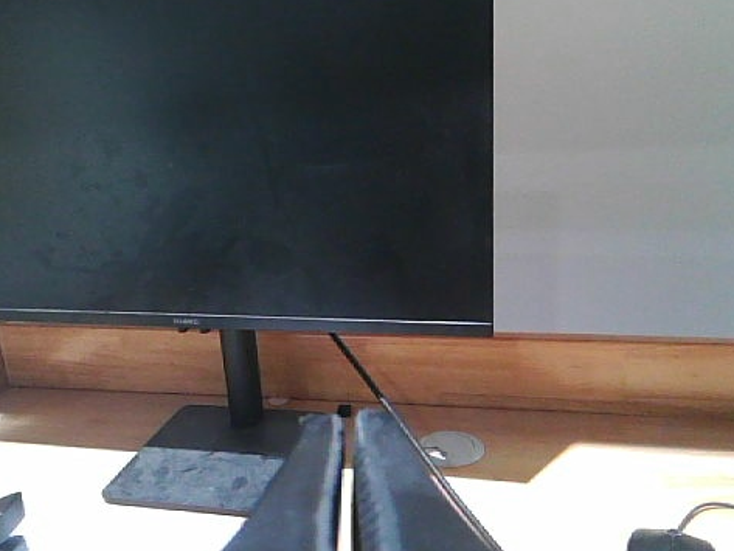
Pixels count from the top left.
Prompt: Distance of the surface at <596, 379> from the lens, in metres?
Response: The surface at <596, 379> sits about 0.807 metres away.

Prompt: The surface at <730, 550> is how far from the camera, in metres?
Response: Depth: 0.605 metres.

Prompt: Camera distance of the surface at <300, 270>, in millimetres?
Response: About 647 millimetres from the camera.

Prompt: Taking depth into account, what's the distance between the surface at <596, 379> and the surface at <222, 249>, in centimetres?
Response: Straight line: 41.3 centimetres.

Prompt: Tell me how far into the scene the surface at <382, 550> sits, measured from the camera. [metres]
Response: It's about 0.082 metres away.

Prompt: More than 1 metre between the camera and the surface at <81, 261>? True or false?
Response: False.

